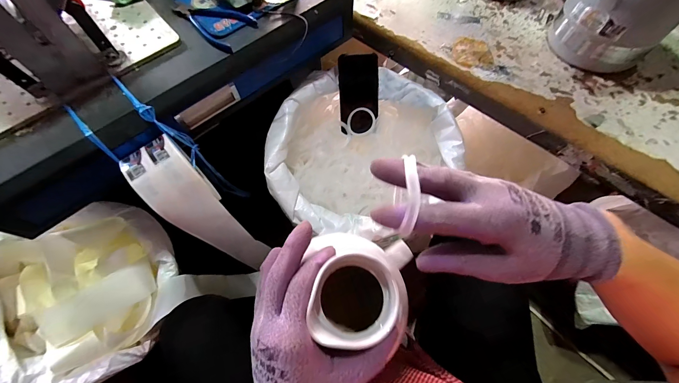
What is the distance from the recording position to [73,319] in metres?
0.53

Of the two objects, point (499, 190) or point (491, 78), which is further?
point (491, 78)

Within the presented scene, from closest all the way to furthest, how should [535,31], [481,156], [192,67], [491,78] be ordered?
[192,67], [491,78], [535,31], [481,156]

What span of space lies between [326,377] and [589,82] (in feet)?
2.06

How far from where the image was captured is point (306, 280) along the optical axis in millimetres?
232

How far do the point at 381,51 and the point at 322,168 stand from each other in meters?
0.28

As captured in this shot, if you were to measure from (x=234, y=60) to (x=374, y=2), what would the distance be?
1.107 ft

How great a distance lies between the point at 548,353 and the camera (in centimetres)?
82.1

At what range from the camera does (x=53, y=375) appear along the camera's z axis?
0.49 metres

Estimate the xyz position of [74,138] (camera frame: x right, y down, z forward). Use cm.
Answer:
(-34.8, -6.9, 37.9)

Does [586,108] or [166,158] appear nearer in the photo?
[166,158]

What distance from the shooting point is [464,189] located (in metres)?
0.21

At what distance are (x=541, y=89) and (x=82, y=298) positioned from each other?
35.57 inches

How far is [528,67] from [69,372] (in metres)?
0.98

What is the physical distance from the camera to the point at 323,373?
219 millimetres

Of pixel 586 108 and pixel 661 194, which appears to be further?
pixel 586 108

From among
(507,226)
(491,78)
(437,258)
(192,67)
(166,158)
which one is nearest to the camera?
(507,226)

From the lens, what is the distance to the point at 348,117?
630 mm

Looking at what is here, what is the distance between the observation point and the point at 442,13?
590mm

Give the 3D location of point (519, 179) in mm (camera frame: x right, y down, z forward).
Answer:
(473, -31, 759)

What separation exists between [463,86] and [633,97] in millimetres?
272

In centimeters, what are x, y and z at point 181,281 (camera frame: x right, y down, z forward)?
(-32.7, 18.7, 59.7)

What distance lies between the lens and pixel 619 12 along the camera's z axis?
42.6 cm
